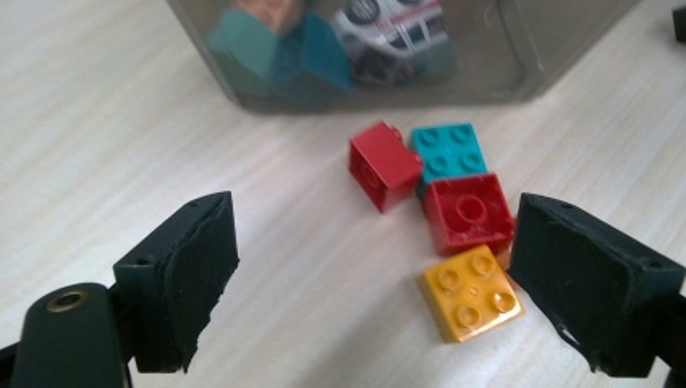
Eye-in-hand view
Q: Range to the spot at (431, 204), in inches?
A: 6.6
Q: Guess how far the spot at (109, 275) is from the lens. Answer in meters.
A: 0.169
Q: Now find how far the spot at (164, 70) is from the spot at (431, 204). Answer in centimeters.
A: 18.5
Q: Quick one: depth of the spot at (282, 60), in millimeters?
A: 163
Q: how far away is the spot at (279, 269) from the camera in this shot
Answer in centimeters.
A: 17.0
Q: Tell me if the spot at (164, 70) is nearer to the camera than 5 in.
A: No.
